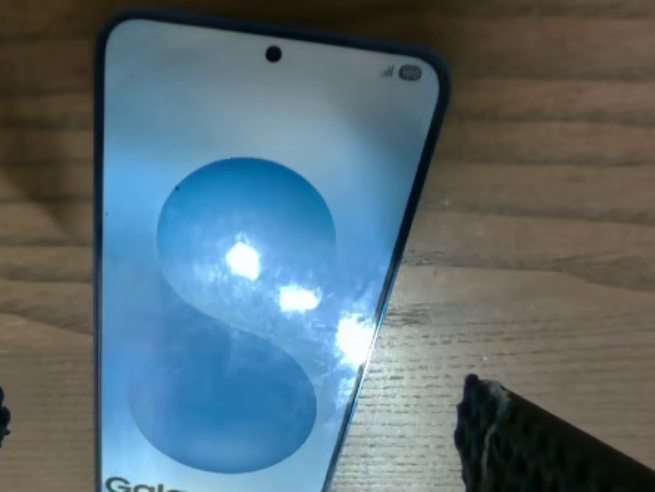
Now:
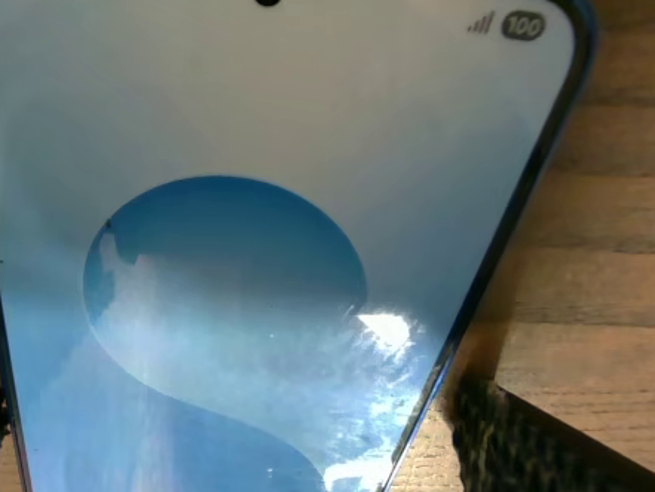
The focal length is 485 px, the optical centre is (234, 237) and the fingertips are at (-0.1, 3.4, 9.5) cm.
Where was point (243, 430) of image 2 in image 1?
[256, 342]
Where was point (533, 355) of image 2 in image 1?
[456, 292]
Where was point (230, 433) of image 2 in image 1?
[248, 346]
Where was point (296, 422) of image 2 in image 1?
[292, 335]
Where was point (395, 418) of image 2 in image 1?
[360, 330]
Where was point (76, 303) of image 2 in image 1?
[150, 245]
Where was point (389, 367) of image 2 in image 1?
[354, 290]
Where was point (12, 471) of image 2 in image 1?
[84, 391]
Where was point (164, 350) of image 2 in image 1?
[204, 278]
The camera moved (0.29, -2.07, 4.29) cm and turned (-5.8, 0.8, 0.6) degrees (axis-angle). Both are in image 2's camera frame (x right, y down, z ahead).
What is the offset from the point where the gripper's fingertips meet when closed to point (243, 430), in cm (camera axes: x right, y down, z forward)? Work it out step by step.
Match in image 1: (256, 342)
Lens distortion: small
With the camera's turn undone = (256, 342) rotated by (5.8, -0.8, -0.6) degrees = (250, 291)
Shift in y = 291 - 430 = -139 px
Pixels from centre = 291 - 237 = 54 px
Depth = (focal length × move down - pixels from centre × move ahead) / shift = (485 × (-2.07) - 54 × 4.29) / (-139) = (-1003.95 - 231.66) / (-139) = -1235.61 / (-139) = 8.9 cm
Right of the camera = (x - centre x) × depth / focal length = (243 - 234) × 8.9 / 485 = 0.2 cm
Down from the camera = (y - centre y) × depth / focal length = (430 - 237) × 8.9 / 485 = 3.5 cm
From the fingertips = (right, down, depth) - fingertips = (0.2, 3.5, 8.9) - (-0.1, 3.4, 9.5) = (0.3, 0.1, -0.6) cm
Between the fingers? yes
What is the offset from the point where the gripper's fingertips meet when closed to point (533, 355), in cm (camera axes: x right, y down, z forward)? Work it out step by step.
Match in image 1: (456, 292)
Lens distortion: small
With the camera's turn undone = (456, 292) rotated by (5.8, -0.8, -0.6) degrees = (447, 240)
Shift in y = 240 - 355 = -115 px
Pixels from centre = 240 - 237 = 3 px
Depth = (focal length × move down - pixels from centre × move ahead) / shift = (485 × (-2.07) - 3 × 4.29) / (-115) = (-1003.95 - 12.87) / (-115) = -1016.82 / (-115) = 8.8 cm
Right of the camera = (x - centre x) × depth / focal length = (533 - 234) × 8.8 / 485 = 5.4 cm
Down from the camera = (y - centre y) × depth / focal length = (355 - 237) × 8.8 / 485 = 2.1 cm
From the fingertips = (right, down, depth) - fingertips = (5.4, 2.1, 8.8) - (-0.1, 3.4, 9.5) = (5.5, -1.3, -0.7) cm
Between the fingers? no
